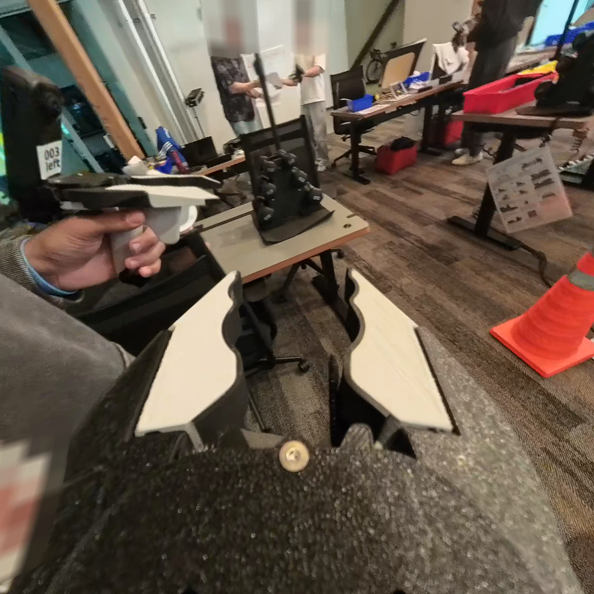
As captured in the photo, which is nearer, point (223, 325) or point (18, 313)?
point (223, 325)

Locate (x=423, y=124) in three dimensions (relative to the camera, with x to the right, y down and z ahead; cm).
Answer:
(177.4, -243.2, 350.8)

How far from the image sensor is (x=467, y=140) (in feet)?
9.331

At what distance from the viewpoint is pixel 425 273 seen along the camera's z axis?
5.729ft

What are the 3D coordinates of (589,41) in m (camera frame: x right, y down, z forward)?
(1.315, -1.148, 1.120)

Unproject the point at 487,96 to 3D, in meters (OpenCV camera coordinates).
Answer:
(1.118, -1.178, 1.463)

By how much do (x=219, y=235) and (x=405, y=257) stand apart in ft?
4.530

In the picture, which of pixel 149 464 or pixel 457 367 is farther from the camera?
pixel 457 367

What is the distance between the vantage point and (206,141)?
2364 mm

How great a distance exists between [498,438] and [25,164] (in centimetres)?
36.3

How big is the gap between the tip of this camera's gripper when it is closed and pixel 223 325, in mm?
70

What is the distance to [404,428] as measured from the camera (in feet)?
0.200

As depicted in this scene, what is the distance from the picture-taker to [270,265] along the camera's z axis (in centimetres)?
98.4

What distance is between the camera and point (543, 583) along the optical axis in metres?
0.040

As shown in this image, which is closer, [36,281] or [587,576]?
[36,281]

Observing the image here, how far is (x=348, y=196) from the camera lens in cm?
292.1

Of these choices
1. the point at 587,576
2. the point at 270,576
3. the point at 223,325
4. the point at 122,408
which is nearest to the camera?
the point at 270,576

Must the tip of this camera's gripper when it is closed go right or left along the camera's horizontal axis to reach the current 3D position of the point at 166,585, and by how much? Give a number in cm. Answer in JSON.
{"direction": "left", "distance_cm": 1.8}

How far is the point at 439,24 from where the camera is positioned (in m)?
4.920

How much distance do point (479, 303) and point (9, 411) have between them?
181.5 cm

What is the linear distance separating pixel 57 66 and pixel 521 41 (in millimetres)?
6191

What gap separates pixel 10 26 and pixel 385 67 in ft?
14.642

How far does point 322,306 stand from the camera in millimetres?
1742

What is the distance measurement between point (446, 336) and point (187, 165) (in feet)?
8.705

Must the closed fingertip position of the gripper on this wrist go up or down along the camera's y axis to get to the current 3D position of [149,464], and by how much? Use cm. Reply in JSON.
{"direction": "down", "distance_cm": 5.1}

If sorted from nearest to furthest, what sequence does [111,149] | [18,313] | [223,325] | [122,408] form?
[122,408]
[223,325]
[18,313]
[111,149]

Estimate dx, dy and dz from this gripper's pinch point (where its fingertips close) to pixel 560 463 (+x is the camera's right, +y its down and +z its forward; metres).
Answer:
(0.958, 0.621, 0.752)
